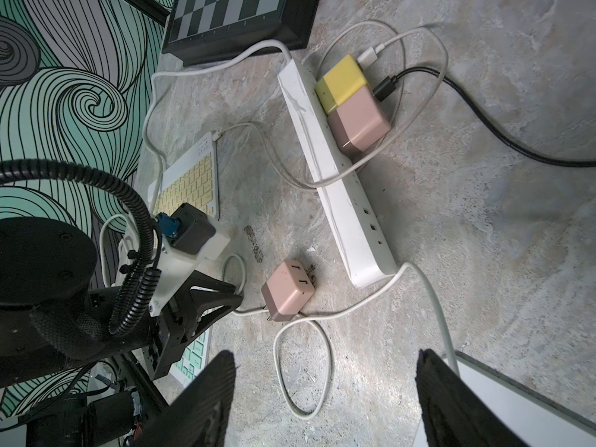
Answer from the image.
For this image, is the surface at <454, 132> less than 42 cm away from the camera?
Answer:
Yes.
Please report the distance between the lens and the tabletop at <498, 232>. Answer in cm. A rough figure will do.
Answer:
The tabletop at <498, 232> sits about 16 cm away.
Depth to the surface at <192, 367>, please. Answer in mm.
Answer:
Somewhere near 382 mm.
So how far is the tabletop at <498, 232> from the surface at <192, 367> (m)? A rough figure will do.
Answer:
The distance is about 0.41 m.
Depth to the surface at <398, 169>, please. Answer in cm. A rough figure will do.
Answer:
About 21 cm from the camera.
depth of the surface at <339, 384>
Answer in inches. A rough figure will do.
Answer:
The camera is 9 in from the surface at <339, 384>.
